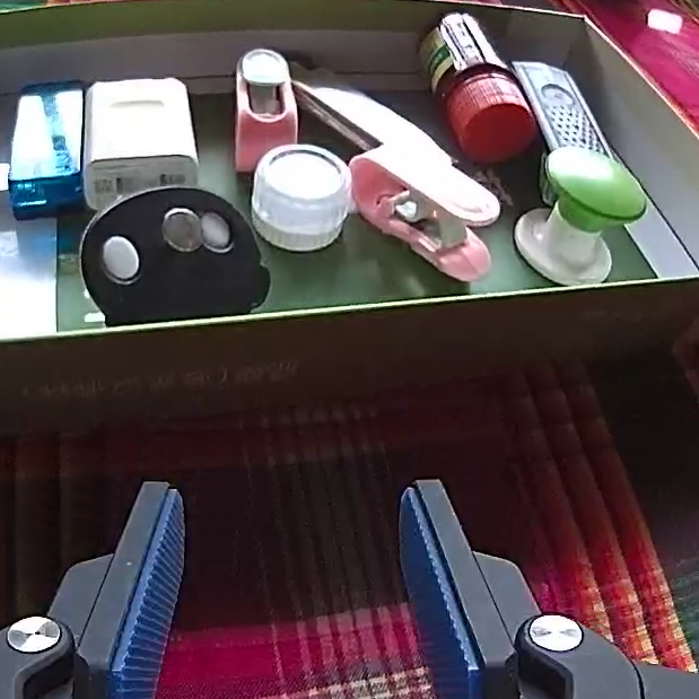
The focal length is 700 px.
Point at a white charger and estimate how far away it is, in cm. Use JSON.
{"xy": [138, 140], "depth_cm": 18.8}
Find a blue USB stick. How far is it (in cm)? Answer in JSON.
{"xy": [43, 154], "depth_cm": 18.9}
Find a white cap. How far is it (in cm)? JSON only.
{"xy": [302, 194], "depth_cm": 18.5}
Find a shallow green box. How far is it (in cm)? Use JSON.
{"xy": [288, 363], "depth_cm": 14.6}
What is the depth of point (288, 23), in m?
0.24
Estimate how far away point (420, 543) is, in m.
0.10
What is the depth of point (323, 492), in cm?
15.2
